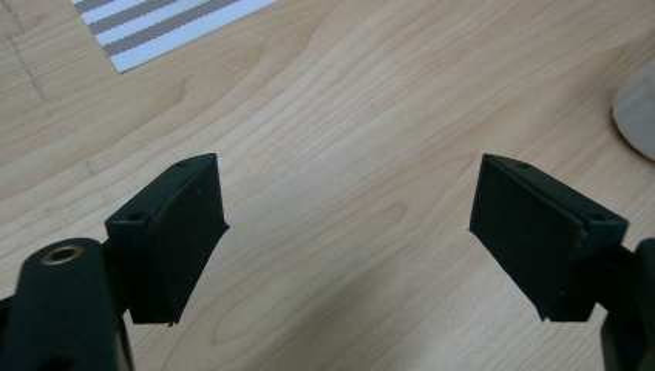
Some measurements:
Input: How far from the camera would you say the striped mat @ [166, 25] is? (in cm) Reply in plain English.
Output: The estimated depth of the striped mat @ [166, 25] from the camera is 20.8 cm.
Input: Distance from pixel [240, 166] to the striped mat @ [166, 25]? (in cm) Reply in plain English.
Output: Measured in 3D, the distance from the striped mat @ [166, 25] to pixel [240, 166] is 11.4 cm.
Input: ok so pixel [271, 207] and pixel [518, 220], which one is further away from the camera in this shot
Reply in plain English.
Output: Seen from the camera, of pixel [271, 207] and pixel [518, 220] the further one is pixel [271, 207].
